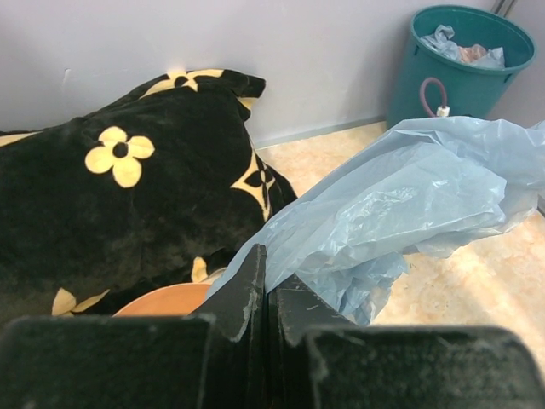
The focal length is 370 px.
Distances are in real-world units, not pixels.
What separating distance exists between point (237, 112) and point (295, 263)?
0.63m

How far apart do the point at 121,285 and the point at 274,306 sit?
1.896 feet

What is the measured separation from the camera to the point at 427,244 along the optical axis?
135mm

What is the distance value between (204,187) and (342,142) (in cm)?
44.9

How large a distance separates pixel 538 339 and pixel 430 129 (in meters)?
0.71

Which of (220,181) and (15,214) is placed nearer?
(15,214)

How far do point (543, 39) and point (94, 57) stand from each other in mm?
917

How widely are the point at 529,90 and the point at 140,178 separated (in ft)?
2.90

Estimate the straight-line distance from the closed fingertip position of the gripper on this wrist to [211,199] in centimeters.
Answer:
47.7

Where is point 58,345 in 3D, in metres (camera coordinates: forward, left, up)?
(0.032, 0.019, -0.012)

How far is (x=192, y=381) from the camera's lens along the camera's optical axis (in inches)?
1.19

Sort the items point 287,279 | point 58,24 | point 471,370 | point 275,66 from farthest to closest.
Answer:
point 275,66, point 58,24, point 287,279, point 471,370

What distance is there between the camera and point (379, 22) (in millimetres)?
794

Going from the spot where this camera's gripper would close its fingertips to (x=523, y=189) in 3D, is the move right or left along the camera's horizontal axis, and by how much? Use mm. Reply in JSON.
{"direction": "right", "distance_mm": 99}

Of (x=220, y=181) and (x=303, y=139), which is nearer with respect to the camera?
(x=220, y=181)

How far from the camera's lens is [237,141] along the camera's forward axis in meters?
0.66

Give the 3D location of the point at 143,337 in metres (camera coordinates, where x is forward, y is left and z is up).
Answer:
(0.032, 0.011, -0.012)

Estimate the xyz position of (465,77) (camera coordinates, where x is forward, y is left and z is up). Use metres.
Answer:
(0.694, -0.364, 0.239)

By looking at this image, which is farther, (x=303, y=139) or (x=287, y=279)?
(x=303, y=139)

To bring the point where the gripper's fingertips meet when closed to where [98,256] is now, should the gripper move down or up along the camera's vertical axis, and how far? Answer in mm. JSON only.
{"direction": "down", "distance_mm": 56}

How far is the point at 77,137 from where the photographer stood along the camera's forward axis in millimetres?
542

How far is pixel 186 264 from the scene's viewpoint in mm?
665

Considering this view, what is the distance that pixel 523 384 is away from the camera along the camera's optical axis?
30 millimetres

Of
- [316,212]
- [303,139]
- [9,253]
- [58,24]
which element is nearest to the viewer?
[316,212]

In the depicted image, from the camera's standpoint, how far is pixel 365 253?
12.7 centimetres

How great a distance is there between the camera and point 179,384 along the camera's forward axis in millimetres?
30

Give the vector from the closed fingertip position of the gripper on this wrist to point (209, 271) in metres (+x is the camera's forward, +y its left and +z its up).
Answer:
(0.526, 0.113, -0.103)
